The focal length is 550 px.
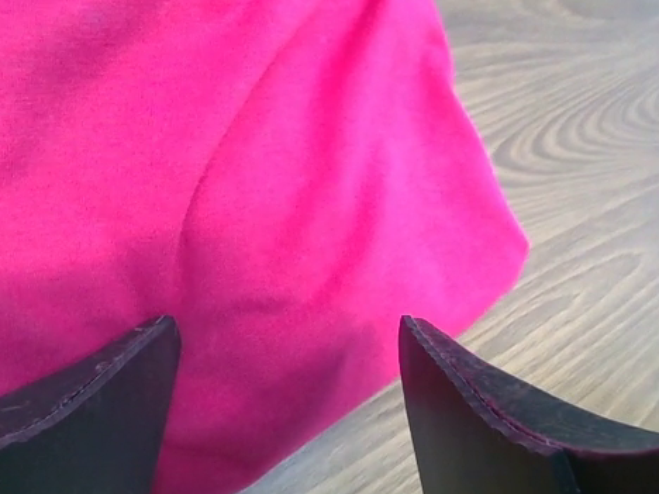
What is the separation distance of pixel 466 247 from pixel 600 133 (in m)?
0.14

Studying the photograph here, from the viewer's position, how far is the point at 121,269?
0.14 m

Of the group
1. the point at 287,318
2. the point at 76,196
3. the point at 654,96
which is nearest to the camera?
the point at 76,196

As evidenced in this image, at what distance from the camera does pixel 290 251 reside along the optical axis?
0.551 ft

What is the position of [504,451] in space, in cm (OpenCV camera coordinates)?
(2.3, 2.7, 7.3)

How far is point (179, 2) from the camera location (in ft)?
0.51

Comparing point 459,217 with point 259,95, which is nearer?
point 259,95

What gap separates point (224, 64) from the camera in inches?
6.35

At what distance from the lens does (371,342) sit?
0.18 metres

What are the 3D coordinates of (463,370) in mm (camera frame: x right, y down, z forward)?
(25, 23, 103)

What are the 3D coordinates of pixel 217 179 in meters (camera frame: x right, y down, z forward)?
(-0.032, -0.019, 0.158)

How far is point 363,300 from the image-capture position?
0.18 m

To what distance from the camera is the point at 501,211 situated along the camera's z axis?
22.1 cm

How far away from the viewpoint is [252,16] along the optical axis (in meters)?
0.17

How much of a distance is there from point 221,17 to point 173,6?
14 mm

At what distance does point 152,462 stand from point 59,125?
8.6 centimetres

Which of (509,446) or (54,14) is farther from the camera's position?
(54,14)

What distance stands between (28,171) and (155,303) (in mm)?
46

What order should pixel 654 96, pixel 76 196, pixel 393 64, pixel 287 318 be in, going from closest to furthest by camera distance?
pixel 76 196, pixel 287 318, pixel 393 64, pixel 654 96

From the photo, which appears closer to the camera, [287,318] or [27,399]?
[27,399]

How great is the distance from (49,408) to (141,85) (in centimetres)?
9.6

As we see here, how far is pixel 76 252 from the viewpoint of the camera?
136 mm

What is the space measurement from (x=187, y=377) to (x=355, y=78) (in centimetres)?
11.1
